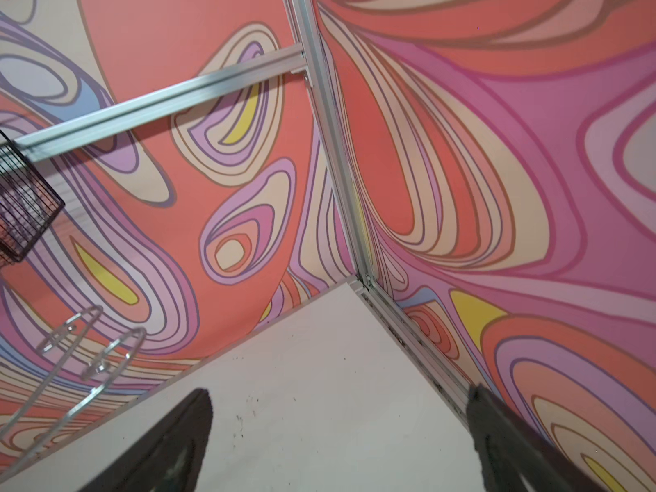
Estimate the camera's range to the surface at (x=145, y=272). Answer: 52.4 cm
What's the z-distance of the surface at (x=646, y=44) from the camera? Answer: 12.6 cm
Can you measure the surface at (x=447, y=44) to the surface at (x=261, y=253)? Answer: 47.4 cm
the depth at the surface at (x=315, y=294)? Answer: 69.3 cm
